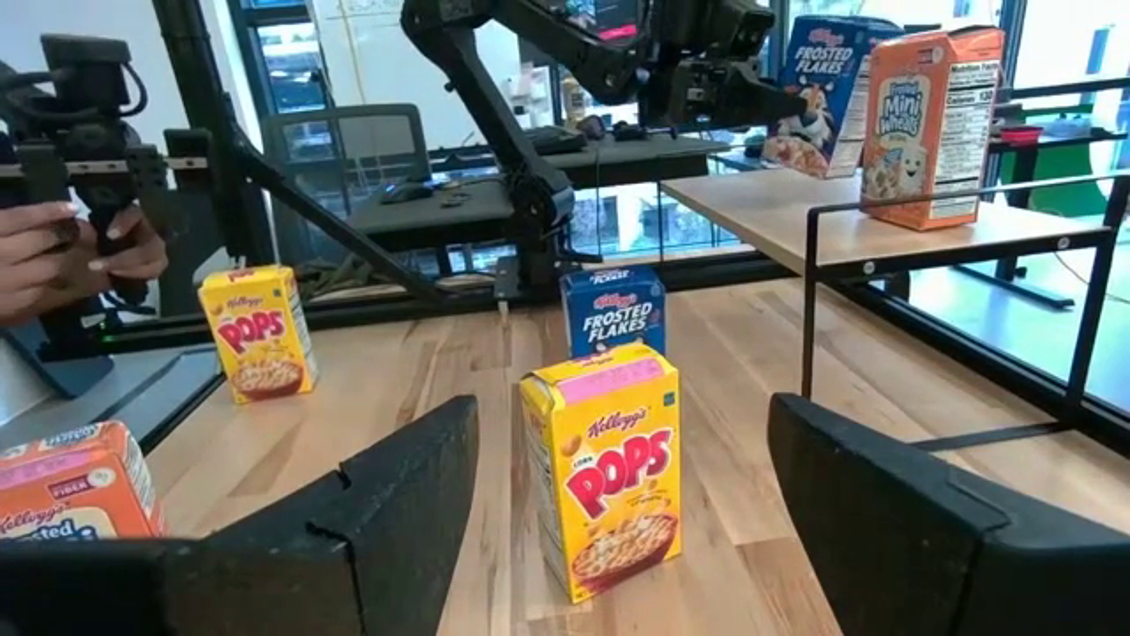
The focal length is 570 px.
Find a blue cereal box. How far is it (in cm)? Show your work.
Location: (610, 297)
Edges: (565, 314), (662, 308)
Apparent size = √((662 − 565)² + (314 − 308)²) = 97 px
True size ≈ 7.4 cm
Distance = focal length × true size / apparent size = 570 × 7.4 / 97 = 43.5 cm
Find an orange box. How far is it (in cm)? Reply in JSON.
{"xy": [76, 484], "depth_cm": 25.4}
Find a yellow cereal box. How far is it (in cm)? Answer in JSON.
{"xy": [602, 398], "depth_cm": 27.4}
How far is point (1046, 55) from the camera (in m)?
3.627
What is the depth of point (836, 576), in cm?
8.4
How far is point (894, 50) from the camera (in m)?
0.390
